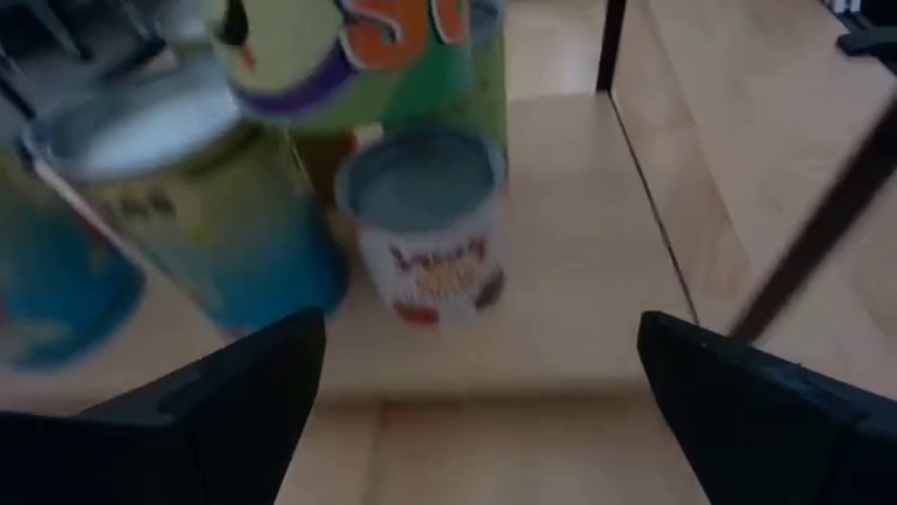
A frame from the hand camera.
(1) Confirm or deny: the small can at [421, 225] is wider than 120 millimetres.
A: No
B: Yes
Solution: A: No
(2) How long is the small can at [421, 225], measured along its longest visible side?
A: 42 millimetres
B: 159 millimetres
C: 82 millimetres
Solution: C: 82 millimetres
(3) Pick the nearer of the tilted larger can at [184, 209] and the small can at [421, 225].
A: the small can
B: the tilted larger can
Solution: B: the tilted larger can
